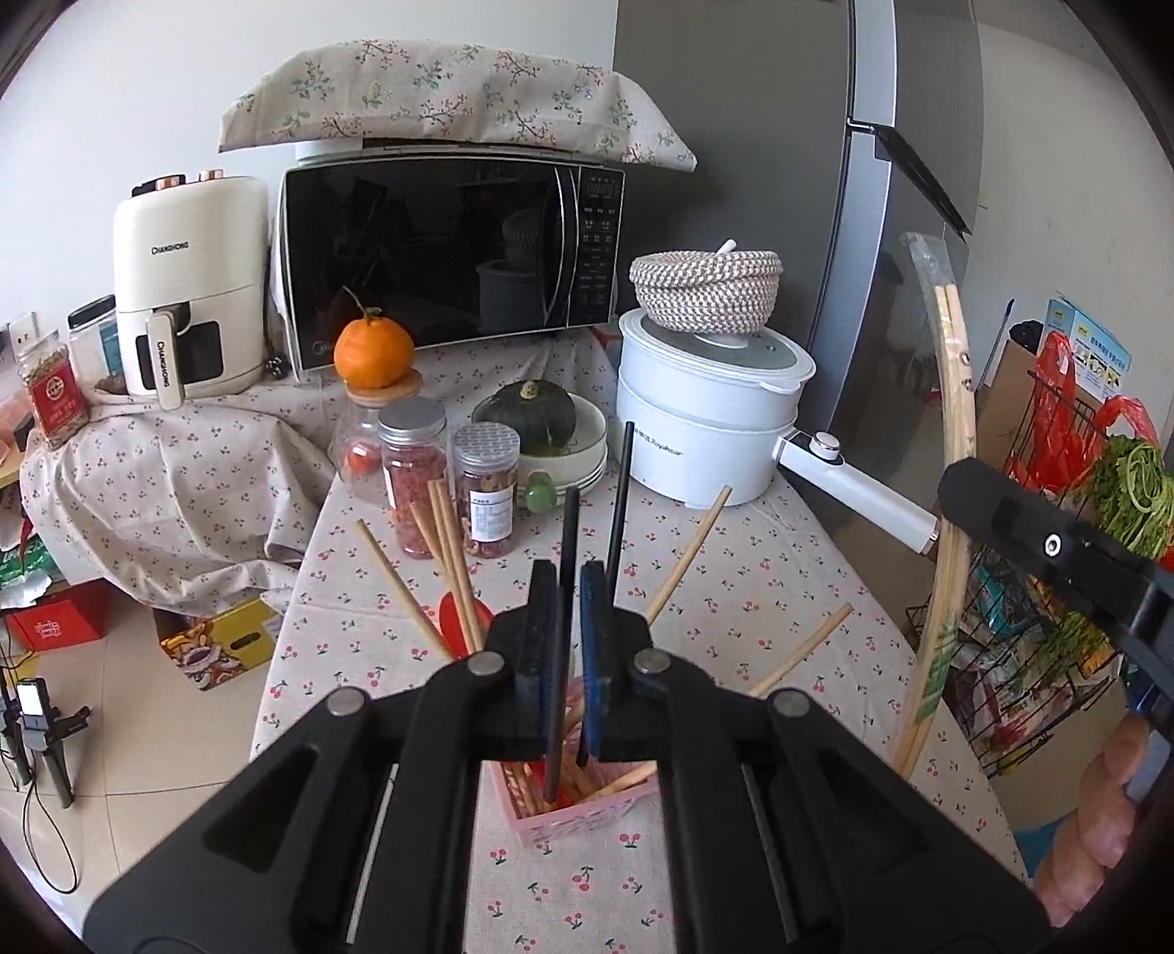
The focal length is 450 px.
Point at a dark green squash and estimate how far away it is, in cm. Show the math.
Pixel: (536, 409)
Endpoints: (497, 391), (570, 439)
Span in the image = √((570 - 497)² + (439 - 391)²) = 87 px
Physical span ≈ 9.5 cm
Distance from the camera = focal length · physical span / span in the image = 450 · 9.5 / 87 = 49.1 cm
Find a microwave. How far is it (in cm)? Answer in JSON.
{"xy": [462, 243], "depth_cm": 49.3}
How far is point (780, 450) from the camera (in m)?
0.458
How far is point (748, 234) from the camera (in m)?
0.597
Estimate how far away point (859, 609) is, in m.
0.387
